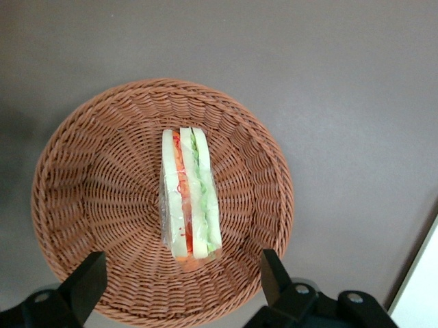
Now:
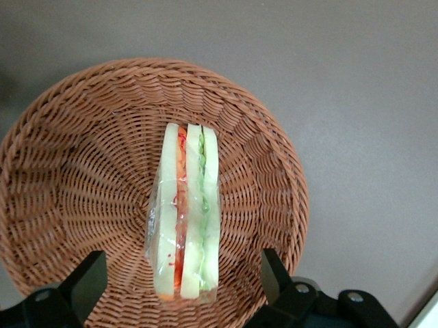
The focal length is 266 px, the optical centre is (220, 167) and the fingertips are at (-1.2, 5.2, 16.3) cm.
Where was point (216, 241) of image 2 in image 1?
[215, 213]
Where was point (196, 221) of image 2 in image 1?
[197, 200]
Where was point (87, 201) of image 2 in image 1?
[109, 207]
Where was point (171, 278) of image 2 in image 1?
[184, 245]
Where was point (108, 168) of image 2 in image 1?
[121, 176]
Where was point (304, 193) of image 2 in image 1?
[285, 167]
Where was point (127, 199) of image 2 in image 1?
[141, 199]
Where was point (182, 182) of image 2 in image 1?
[182, 173]
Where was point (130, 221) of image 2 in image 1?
[146, 217]
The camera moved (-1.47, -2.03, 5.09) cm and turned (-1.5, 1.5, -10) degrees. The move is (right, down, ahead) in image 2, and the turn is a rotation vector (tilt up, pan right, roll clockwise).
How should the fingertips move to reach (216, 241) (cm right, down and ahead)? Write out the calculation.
Same point in image 1: (215, 213)
Lens distortion: small
Without the rotation = (215, 213) rotated by (1.5, -1.5, 10) degrees = (201, 204)
Parallax in y = 204 − 241 = -37 px
Pixels from centre = 204 − 167 = 37 px
Depth = (focal length × move down − pixels from centre × move ahead) / parallax = (266 × (-2.03) − 37 × 5.09) / (-37) = (-539.98 − 188.33) / (-37) = -728.31 / (-37) = 19.7 cm
Right of the camera = (x − centre x) × depth / focal length = (216 − 220) × 19.7 / 266 = -0.3 cm
Down from the camera = (y − centre y) × depth / focal length = (241 − 167) × 19.7 / 266 = 5.5 cm
From the fingertips = (right, down, depth) − fingertips = (-0.3, 5.5, 19.7) − (-1.2, 5.2, 16.3) = (0.9, 0.3, 3.4) cm
Between the fingers? no
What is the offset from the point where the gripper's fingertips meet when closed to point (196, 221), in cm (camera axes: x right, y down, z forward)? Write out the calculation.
Same point in image 1: (197, 200)
Lens distortion: small
Without the rotation = (197, 200) rotated by (1.5, -1.5, 10) degrees = (185, 188)
Parallax in y = 188 − 221 = -33 px
Pixels from centre = 188 − 167 = 21 px
Depth = (focal length × move down − pixels from centre × move ahead) / parallax = (266 × (-2.03) − 21 × 5.09) / (-33) = (-539.98 − 106.89) / (-33) = -646.87 / (-33) = 19.6 cm
Right of the camera = (x − centre x) × depth / focal length = (196 − 220) × 19.6 / 266 = -1.8 cm
Down from the camera = (y − centre y) × depth / focal length = (221 − 167) × 19.6 / 266 = 4.0 cm
From the fingertips = (right, down, depth) − fingertips = (-1.8, 4.0, 19.6) − (-1.2, 5.2, 16.3) = (-0.6, -1.2, 3.3) cm
Between the fingers? no
